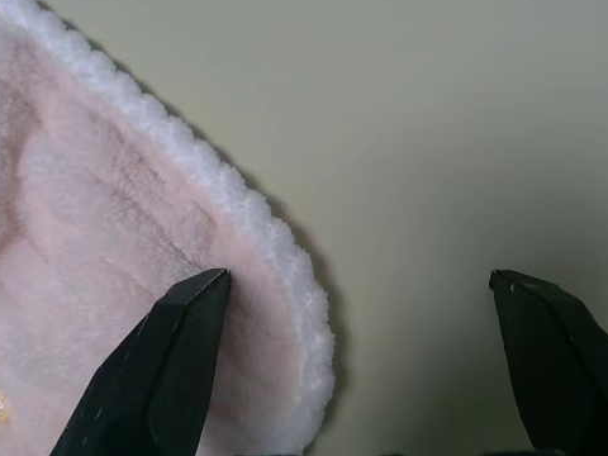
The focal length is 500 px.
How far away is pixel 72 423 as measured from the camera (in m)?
0.072

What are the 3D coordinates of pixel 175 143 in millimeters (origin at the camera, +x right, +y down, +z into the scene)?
(-34, -22, 131)

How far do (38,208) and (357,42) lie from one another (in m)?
0.097

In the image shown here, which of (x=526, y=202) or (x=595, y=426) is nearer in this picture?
(x=595, y=426)

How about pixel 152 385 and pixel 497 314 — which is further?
pixel 497 314

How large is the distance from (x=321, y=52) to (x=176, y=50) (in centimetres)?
4.1

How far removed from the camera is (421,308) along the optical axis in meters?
0.129

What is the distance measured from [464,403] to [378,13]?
0.360 feet

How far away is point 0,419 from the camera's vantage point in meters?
0.125

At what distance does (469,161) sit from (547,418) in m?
0.070

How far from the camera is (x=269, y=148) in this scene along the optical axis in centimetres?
13.7

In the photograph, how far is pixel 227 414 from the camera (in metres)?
0.127

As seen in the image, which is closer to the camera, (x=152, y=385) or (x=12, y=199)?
(x=152, y=385)

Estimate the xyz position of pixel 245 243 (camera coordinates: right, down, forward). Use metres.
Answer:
(-0.015, 0.004, 0.130)

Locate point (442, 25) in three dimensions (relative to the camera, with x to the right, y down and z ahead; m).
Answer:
(0.039, -0.057, 0.142)

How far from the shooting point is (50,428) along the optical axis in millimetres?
124

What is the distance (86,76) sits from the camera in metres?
0.133

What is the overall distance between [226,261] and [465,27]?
9.4 centimetres

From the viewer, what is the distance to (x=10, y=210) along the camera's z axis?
127 millimetres

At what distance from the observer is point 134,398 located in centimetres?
7.5
